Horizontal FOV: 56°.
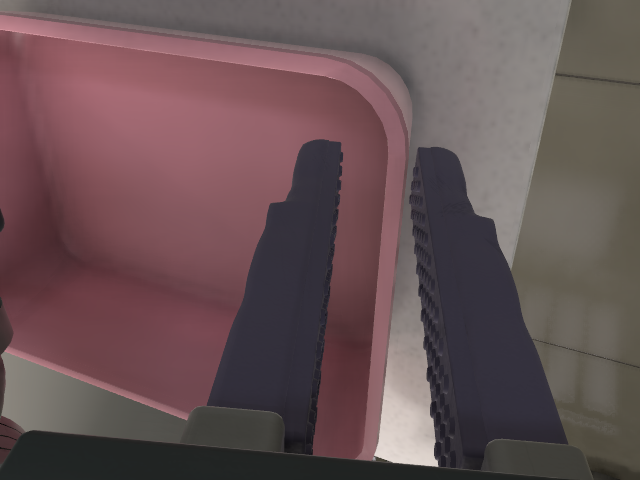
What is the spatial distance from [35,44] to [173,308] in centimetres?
17.0

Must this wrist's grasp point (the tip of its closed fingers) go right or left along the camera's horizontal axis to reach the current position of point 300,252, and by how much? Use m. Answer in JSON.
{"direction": "left", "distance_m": 0.020}

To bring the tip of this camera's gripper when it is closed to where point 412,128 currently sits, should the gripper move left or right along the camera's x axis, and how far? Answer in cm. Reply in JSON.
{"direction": "right", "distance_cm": 2.6}

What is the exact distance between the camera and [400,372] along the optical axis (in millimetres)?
347

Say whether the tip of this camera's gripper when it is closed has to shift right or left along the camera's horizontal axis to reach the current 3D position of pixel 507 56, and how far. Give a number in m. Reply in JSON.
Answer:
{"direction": "right", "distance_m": 0.060}

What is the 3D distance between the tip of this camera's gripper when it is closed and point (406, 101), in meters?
0.09

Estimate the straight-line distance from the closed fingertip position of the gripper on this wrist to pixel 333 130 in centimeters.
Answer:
12.4

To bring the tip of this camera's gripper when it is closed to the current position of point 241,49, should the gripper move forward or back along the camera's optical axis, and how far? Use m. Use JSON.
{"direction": "forward", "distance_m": 0.031}

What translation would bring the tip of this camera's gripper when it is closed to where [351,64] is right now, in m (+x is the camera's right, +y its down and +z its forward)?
(-0.006, -0.036, 0.019)

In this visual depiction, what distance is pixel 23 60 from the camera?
0.34 m

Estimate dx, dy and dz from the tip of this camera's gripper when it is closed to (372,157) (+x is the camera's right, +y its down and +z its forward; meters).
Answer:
(0.009, -0.020, 0.117)

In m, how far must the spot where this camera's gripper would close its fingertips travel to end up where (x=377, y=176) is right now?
0.12

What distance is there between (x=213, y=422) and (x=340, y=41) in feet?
0.73

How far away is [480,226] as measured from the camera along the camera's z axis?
0.409 ft

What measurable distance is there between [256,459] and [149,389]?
0.922 ft

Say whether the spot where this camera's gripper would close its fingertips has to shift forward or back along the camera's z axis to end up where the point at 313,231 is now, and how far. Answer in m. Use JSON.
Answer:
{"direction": "back", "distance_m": 0.046}

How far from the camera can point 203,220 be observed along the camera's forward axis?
34.7 centimetres

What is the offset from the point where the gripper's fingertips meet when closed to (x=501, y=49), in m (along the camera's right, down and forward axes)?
(0.057, -0.058, 0.074)

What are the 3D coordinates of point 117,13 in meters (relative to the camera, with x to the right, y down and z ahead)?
(-0.104, -0.116, 0.305)

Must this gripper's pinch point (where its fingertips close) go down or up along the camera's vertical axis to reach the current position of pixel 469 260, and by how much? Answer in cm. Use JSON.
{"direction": "down", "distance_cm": 2.3}
